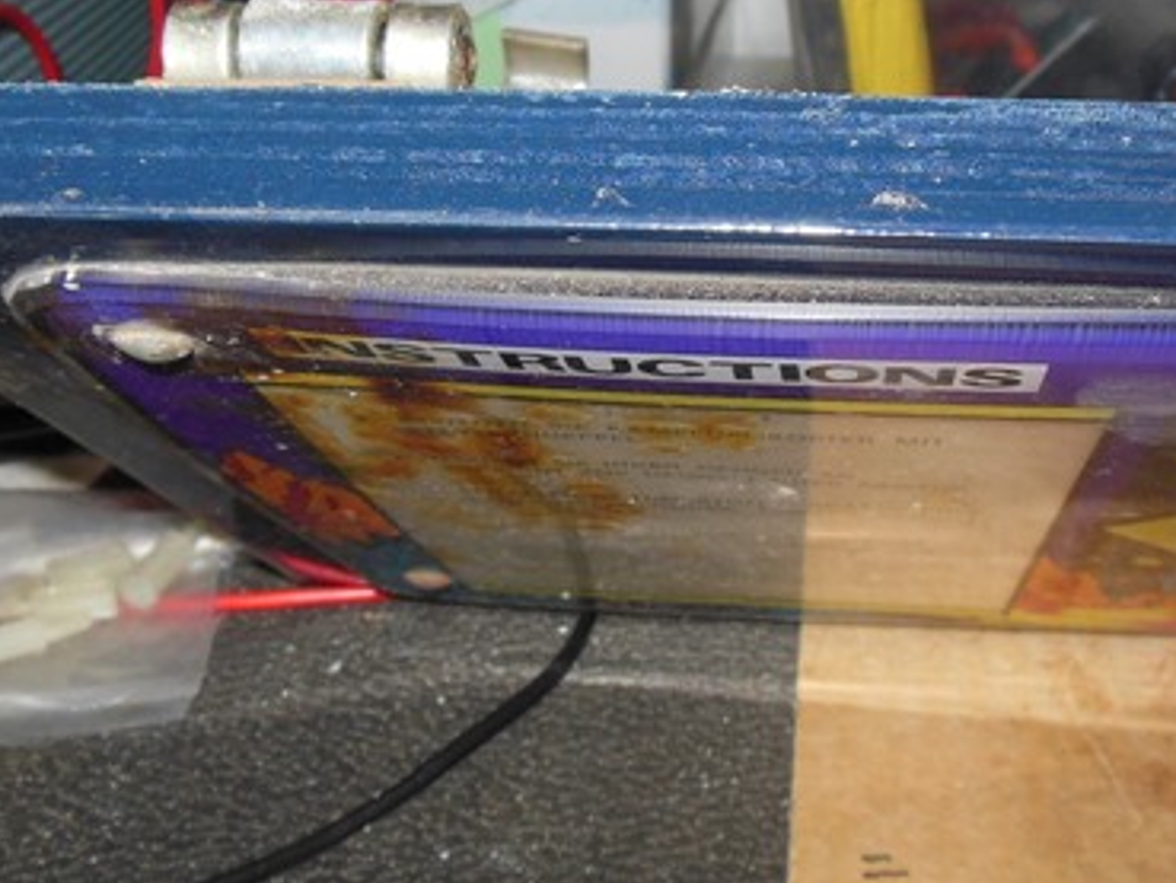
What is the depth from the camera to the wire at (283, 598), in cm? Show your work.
Edges: (151, 608), (381, 592)
Real span across the view ≈ 6.9 cm
Span in the image = sqrt((381 - 151)^2 + (608 - 592)^2) = 231 px
Focal length ≈ 1030 px
Depth = focal length * real span / span in the image = 1030 * 6.9 / 231 = 30.8 cm
